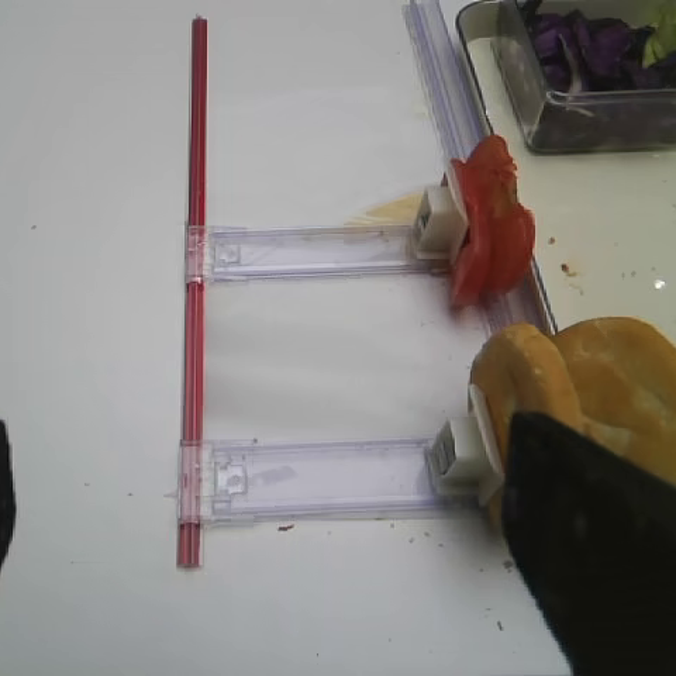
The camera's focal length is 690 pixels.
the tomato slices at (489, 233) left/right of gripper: right
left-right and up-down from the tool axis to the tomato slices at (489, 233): right 12.2 cm, then down 2.5 cm
